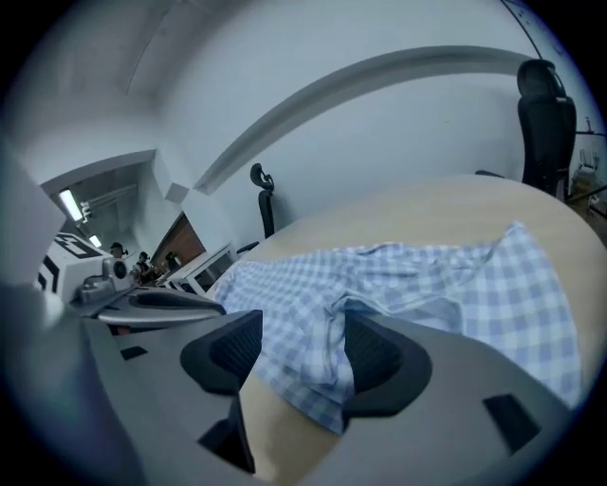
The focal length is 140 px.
- Euclidean the pants at pixel (332, 362)–the spot at (246, 223): 1.50 meters
- distance camera to the pants at pixel (332, 362): 0.11 meters
- more distant of the spot at (194, 265) / the spot at (289, 325): the spot at (194, 265)
- far object the spot at (420, 236) vs the spot at (310, 189): the spot at (310, 189)
- distance the spot at (420, 236) to the spot at (307, 264): 0.21 meters
